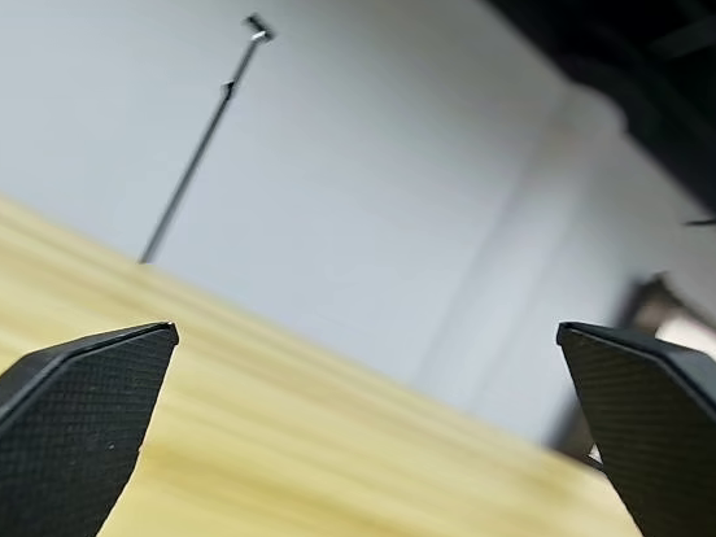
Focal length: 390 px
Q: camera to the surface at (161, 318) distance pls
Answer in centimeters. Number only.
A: 52.9
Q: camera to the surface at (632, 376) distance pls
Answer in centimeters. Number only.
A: 6.5
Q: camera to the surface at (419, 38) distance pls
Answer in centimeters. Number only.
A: 157.8
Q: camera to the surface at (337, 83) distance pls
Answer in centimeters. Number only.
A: 154.6
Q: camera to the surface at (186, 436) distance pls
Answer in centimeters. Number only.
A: 29.4
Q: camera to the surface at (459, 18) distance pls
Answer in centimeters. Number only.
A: 159.3
